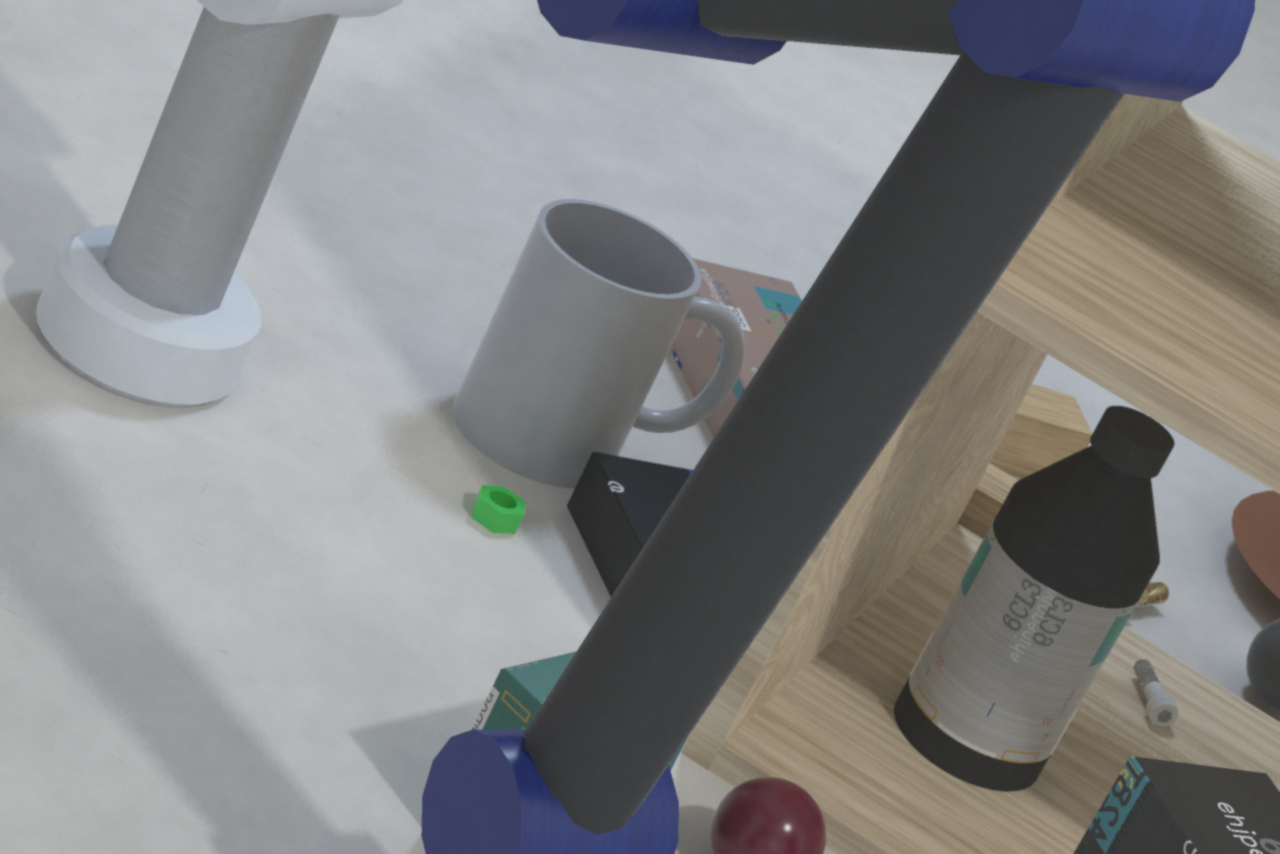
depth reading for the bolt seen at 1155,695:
159 cm
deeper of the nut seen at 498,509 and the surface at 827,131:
the surface at 827,131
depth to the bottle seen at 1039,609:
145 cm
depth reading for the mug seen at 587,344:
154 cm
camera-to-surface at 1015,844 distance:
146 cm
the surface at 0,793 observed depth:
125 cm
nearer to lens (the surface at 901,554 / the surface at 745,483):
the surface at 745,483
